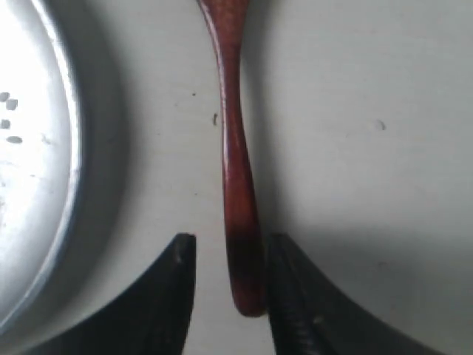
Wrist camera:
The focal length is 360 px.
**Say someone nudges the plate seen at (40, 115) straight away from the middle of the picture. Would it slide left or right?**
left

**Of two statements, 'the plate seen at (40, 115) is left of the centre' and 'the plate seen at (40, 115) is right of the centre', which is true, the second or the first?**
the first

